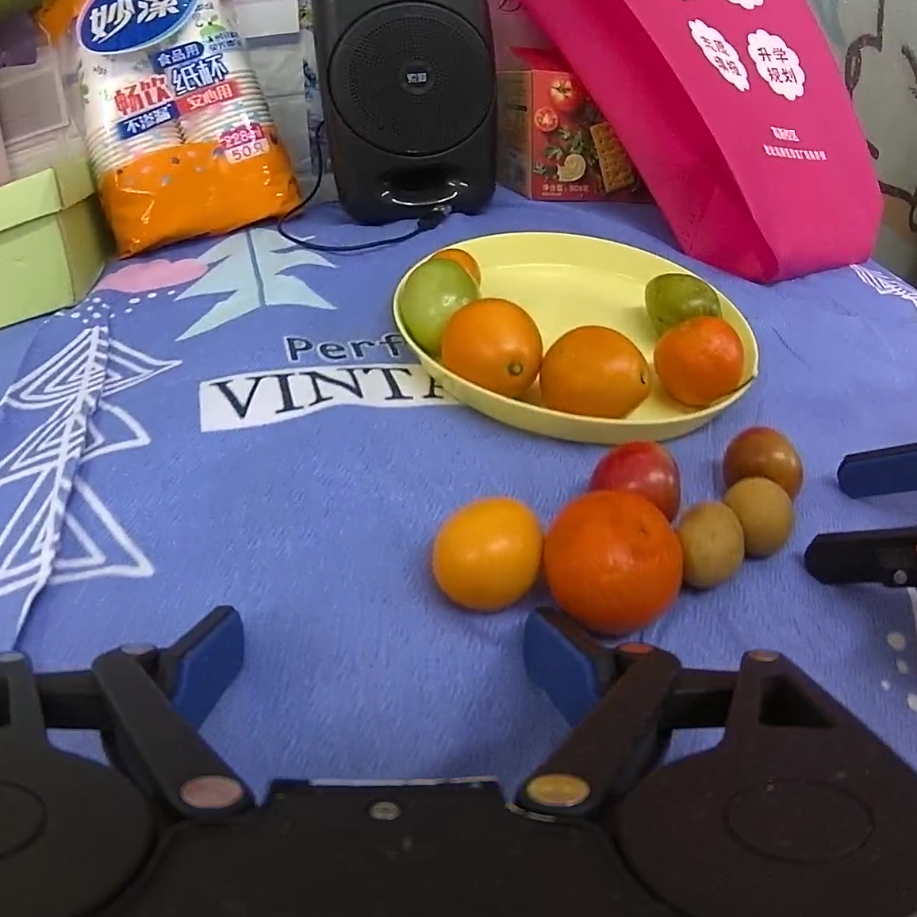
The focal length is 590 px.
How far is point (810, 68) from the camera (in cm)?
33.8
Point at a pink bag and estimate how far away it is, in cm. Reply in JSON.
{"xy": [717, 103], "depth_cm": 30.6}
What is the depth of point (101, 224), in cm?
38.5
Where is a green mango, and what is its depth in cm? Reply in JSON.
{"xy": [435, 301], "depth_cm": 25.9}
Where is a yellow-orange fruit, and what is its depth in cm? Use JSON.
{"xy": [487, 554], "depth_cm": 15.6}
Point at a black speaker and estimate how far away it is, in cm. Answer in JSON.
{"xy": [408, 87], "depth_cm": 34.4}
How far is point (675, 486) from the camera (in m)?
0.172
